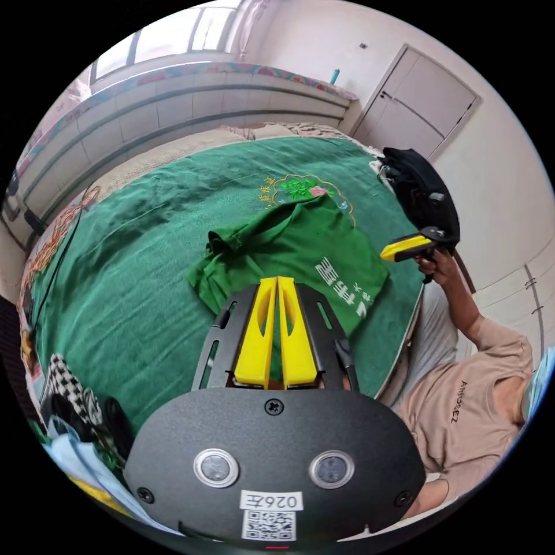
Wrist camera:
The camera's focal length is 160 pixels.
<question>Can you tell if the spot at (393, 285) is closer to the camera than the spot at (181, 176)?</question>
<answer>No.</answer>
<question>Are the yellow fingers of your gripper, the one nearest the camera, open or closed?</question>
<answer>The gripper's yellow fingers are closed, or very nearly so.</answer>
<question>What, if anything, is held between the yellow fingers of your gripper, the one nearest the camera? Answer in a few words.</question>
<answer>Nothing that can be seen</answer>
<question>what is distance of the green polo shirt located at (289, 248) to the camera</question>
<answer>Depth: 0.349 meters.</answer>
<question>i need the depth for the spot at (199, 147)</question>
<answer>It's roughly 0.464 meters from the lens.</answer>
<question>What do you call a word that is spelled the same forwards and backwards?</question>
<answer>A word that is spelled the same forwards and backwards is called a palindrome.</answer>
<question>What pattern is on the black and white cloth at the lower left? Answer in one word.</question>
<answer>Checkered</answer>
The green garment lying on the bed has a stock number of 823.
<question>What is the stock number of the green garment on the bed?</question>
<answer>The green garment's stock number is 823.</answer>
